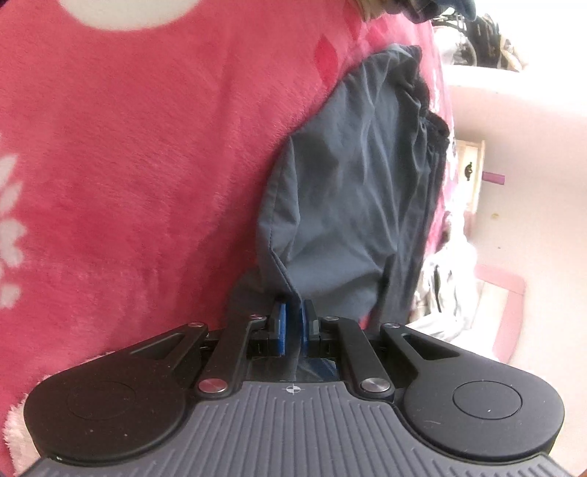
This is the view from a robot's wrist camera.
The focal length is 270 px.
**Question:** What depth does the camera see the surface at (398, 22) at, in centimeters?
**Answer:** 26 centimeters

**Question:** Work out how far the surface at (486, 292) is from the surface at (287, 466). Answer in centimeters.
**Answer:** 184 centimeters

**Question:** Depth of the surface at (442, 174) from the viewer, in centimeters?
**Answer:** 52 centimeters

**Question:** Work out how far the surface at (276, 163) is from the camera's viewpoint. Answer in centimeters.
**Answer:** 18 centimeters

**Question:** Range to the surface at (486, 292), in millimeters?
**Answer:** 1410 millimeters

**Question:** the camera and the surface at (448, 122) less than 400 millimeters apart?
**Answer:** No

